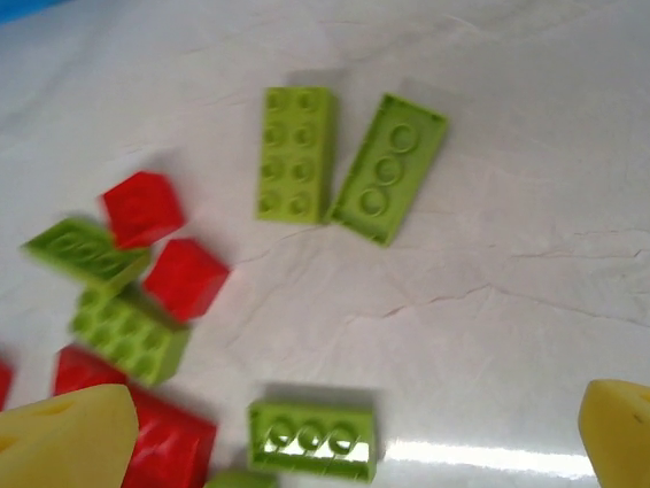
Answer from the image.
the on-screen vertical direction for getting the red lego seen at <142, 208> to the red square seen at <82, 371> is down
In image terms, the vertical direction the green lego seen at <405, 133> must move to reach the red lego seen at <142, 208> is down.
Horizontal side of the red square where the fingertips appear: right
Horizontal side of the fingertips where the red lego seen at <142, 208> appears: left
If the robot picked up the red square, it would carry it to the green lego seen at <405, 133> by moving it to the right in the frame.
